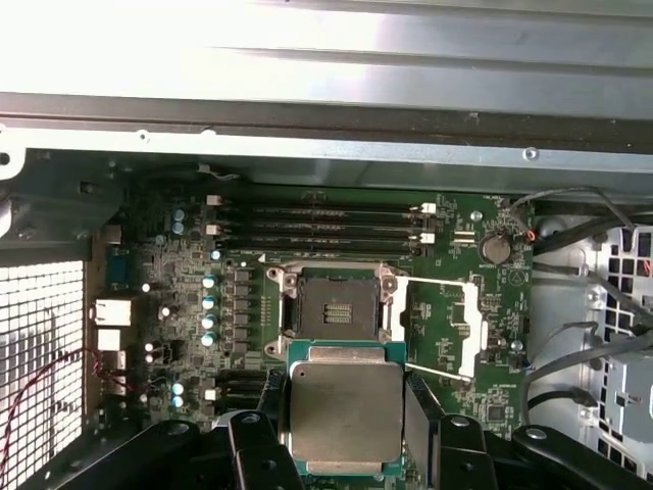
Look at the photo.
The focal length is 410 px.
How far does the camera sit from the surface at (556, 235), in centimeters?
It's roughly 30.7 cm from the lens.
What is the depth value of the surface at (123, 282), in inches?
11.3 in.
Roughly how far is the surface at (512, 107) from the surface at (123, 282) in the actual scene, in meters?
Approximately 0.321 m.
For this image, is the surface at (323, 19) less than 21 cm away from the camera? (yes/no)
No
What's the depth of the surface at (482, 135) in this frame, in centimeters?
Close to 14.4 cm.
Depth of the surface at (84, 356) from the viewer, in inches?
The camera is 10.1 in from the surface at (84, 356).
